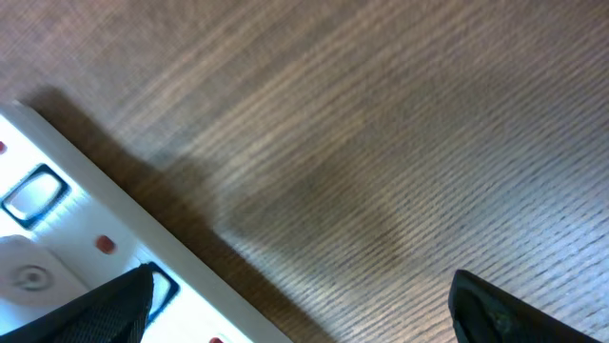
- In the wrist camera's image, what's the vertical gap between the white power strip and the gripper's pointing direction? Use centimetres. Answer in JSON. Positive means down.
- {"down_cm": 1.9}
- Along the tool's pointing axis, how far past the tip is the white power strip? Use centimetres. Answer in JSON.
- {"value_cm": 0.5}
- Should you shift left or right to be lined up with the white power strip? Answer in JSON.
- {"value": "left"}
